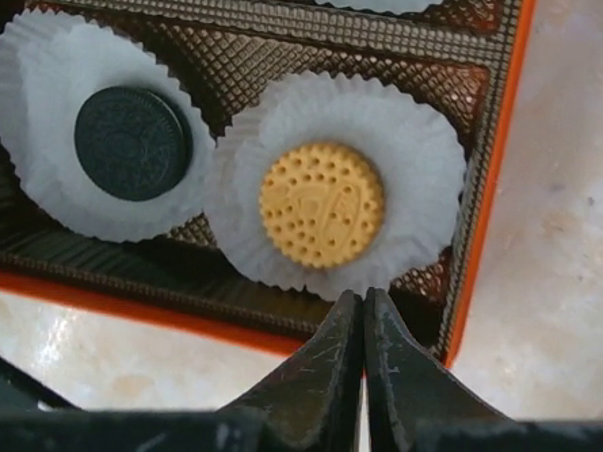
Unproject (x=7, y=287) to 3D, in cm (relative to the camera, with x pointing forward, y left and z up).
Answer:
(23.3, 10.8, -2.3)

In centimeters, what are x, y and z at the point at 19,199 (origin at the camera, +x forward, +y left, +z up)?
(26.0, 11.5, 1.1)

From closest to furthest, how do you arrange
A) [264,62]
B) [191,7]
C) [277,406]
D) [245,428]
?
[245,428]
[277,406]
[191,7]
[264,62]

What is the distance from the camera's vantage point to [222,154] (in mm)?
229

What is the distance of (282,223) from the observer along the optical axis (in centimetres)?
22.3

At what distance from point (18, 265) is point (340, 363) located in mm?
182

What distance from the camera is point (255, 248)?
0.769 ft

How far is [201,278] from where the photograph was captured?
23.8cm

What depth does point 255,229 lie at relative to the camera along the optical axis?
0.763ft

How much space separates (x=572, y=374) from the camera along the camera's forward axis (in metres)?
0.227

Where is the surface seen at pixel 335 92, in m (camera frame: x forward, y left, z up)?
(0.211, -0.013, 0.048)

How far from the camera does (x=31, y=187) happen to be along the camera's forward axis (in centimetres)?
25.6

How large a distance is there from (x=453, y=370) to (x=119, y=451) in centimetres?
22.7

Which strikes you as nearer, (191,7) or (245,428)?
(245,428)

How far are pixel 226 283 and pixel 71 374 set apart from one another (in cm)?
12.2

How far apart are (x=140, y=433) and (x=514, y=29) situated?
0.160 meters

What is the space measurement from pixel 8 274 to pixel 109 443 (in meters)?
0.226

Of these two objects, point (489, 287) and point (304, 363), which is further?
point (489, 287)

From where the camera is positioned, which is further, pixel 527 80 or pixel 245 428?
pixel 527 80

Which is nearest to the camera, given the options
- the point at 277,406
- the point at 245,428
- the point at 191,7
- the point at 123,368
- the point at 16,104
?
the point at 245,428

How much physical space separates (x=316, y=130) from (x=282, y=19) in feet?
0.138

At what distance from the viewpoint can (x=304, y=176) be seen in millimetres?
217

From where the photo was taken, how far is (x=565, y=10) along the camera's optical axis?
0.634 ft
